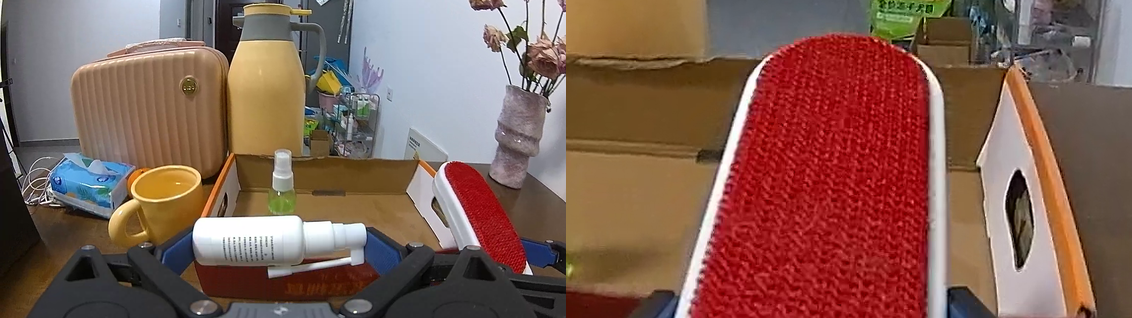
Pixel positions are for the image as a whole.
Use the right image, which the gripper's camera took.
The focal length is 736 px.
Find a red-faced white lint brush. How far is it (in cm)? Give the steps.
Location: (815, 239)
Opposite edges: (687, 267), (947, 272)
Apparent size = √((947 − 687)² + (272 − 267)²) = 260 px
Physical size ≈ 4.8 cm
Depth = focal length × physical size / apparent size = 736 × 4.8 / 260 = 13.6 cm
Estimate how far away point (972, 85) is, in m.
0.422
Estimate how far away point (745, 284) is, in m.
0.129
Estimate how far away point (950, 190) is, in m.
0.425
